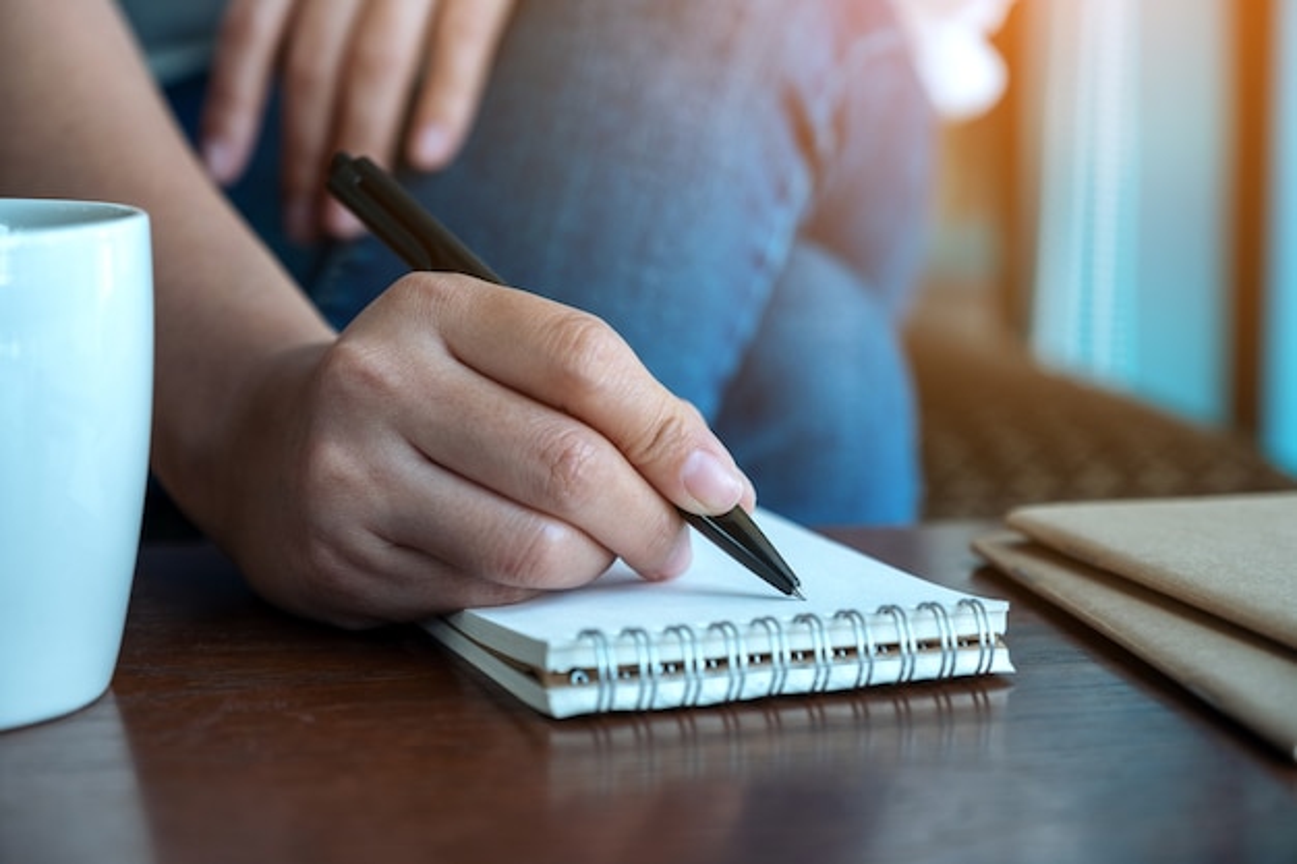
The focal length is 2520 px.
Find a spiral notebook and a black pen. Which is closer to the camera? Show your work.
Spiral notebook: pixel (732, 632), depth ≈ 47.8 cm
Black pen: pixel (456, 257), depth ≈ 55.2 cm
Comparison: 47.8 < 55.2
Answer: spiral notebook
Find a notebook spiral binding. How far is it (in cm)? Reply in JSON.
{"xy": [777, 653], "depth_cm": 48.0}
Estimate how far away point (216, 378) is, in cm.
57.2
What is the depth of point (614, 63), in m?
0.730
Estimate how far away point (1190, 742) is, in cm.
46.8
